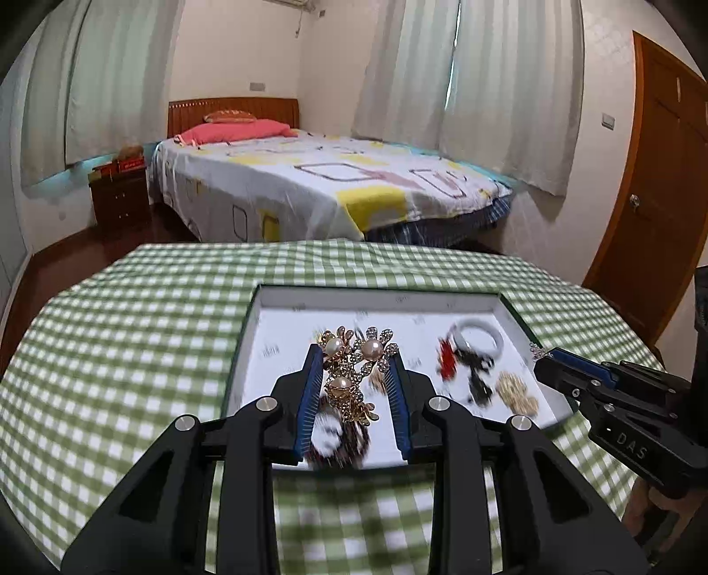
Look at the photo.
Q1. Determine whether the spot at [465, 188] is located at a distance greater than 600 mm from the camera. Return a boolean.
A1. True

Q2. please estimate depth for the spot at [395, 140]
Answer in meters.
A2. Estimated at 1.800 m.

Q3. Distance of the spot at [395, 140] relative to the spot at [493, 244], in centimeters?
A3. The distance is about 102.5 cm.

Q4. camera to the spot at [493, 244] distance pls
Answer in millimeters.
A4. Estimated at 1674 mm.

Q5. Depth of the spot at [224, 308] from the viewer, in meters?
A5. It's roughly 0.311 m from the lens.

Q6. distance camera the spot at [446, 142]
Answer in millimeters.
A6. Its depth is about 1590 mm.

